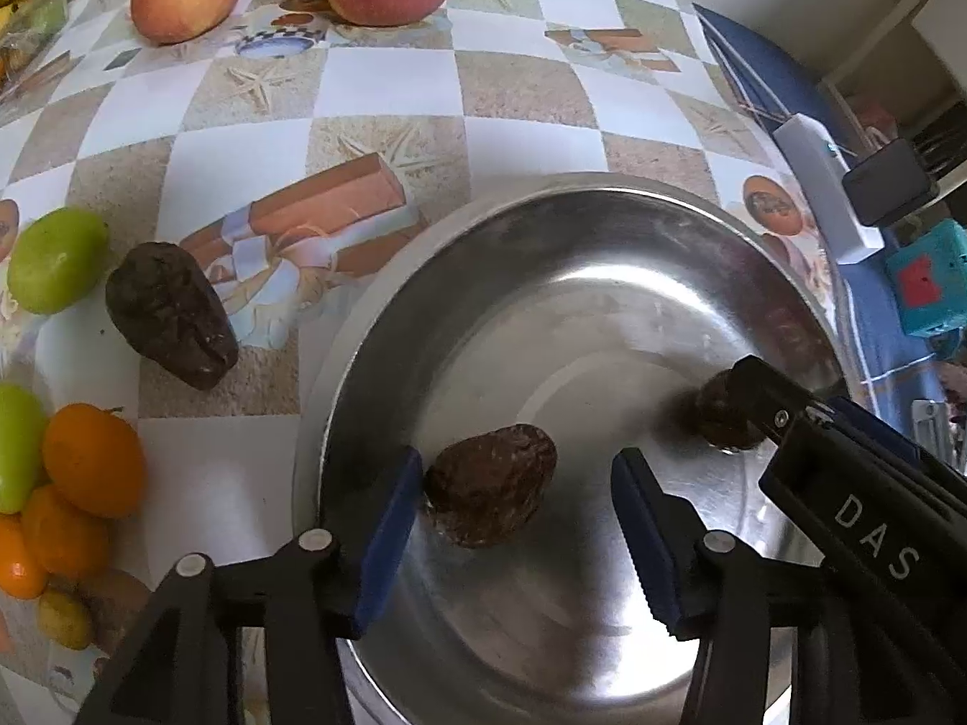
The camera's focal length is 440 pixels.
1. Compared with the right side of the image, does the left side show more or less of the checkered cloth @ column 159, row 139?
more
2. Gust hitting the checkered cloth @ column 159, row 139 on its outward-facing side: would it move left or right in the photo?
right
